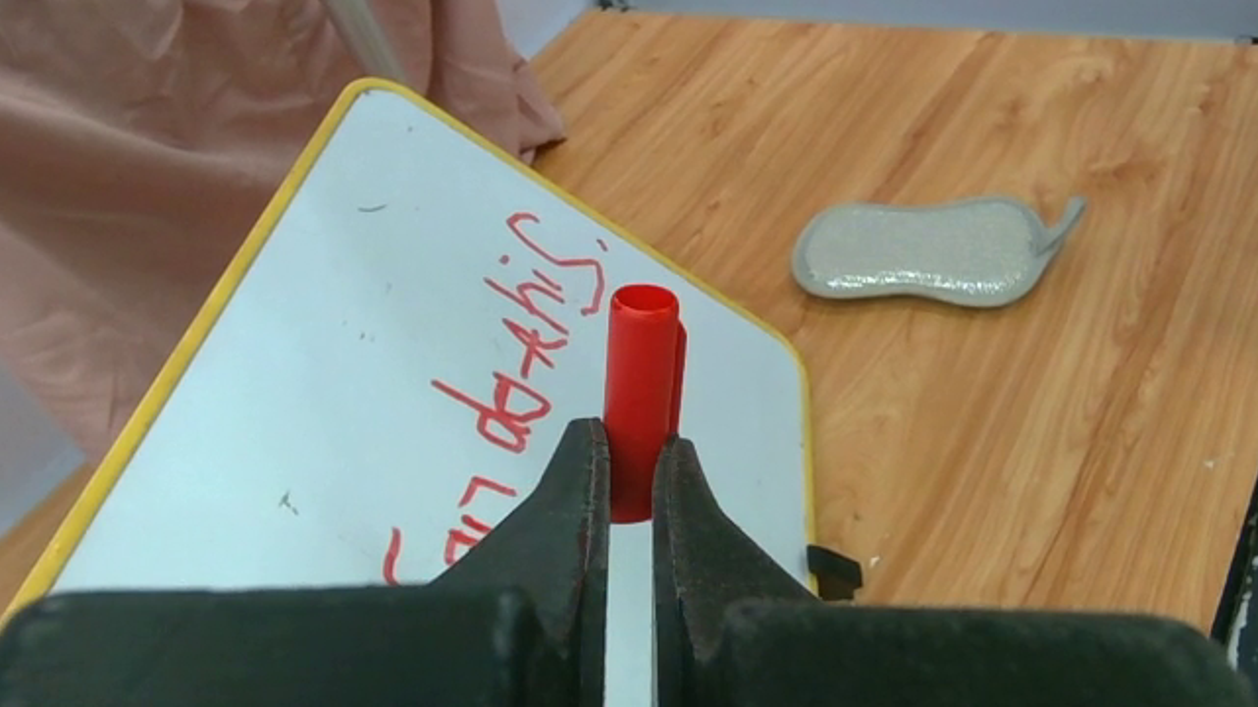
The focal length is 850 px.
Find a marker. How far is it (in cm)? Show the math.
Position in the image: (644, 326)
Edge pixels: (605, 401), (679, 407)
Span in the image = √((679 - 605)² + (407 - 401)²) = 74 px
Actual span ≈ 1.2 cm
Distance from the camera = focal length × actual span / span in the image = 850 × 1.2 / 74 = 13.8 cm
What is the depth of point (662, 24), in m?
0.876
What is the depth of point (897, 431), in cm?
46.3
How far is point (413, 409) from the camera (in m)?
0.304
